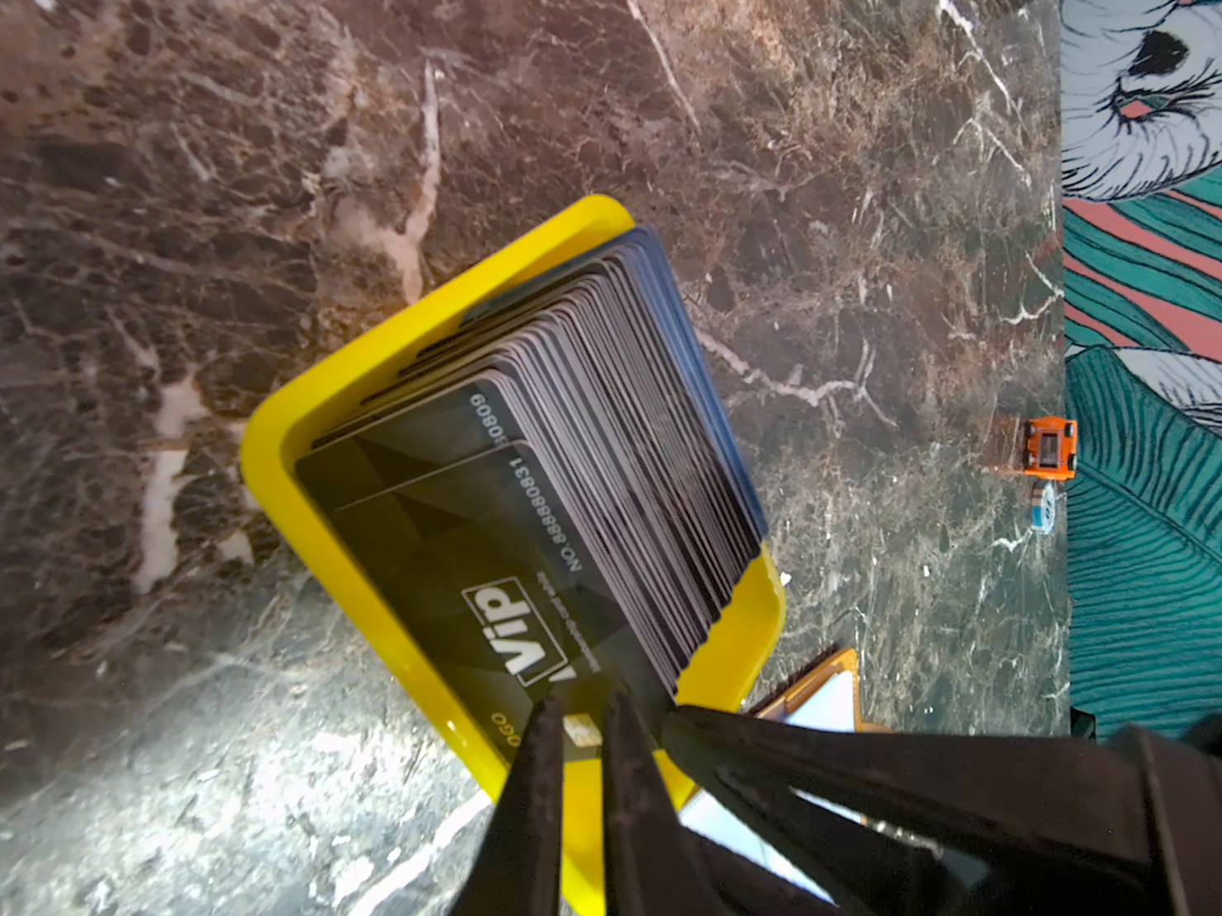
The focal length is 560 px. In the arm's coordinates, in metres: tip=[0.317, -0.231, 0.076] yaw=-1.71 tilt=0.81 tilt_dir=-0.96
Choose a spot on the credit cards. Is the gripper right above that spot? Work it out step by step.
Credit cards: at (574, 445)
Spot straight below the gripper: (467, 660)
Gap right in the picture ≈ 0.011 m
Gap up in the picture ≈ 0.045 m
Picture right, in the arm's axes = (cos(yaw), sin(yaw)) = (cos(-1.71), sin(-1.71)) = (-0.139, -0.990)
Picture up, in the arm's axes = (-sin(yaw), cos(yaw)) = (0.990, -0.139)
Move = gap right · picture right + gap up · picture up = 0.011 · (-0.139, -0.990) + 0.045 · (0.990, -0.139) = (0.043, -0.017) m
Goal = tip + move = (0.317, -0.231) + (0.043, -0.017) = (0.360, -0.248) m
Length of the move = √(0.043² + (-0.017)²) = 0.046 m
Lined up (within 0.02 m)? 0.046 ≥ 0.02, so no
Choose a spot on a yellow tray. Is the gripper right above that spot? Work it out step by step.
Yellow tray: at (283, 462)
Spot straight below the gripper: (467, 660)
Gap right in the picture ≈ -0.041 m
Gap up in the picture ≈ 0.043 m
Picture right, in the arm's axes = (cos(yaw), sin(yaw)) = (cos(-1.71), sin(-1.71)) = (-0.139, -0.990)
Picture up, in the arm's axes = (-sin(yaw), cos(yaw)) = (0.990, -0.139)
Move = gap right · picture right + gap up · picture up = -0.041 · (-0.139, -0.990) + 0.043 · (0.990, -0.139) = (0.048, 0.035) m
Goal = tip + move = (0.317, -0.231) + (0.048, 0.035) = (0.365, -0.196) m
Length of the move = √(0.048² + 0.035²) = 0.059 m
Lined up (within 0.02 m)? 0.059 ≥ 0.02, so no
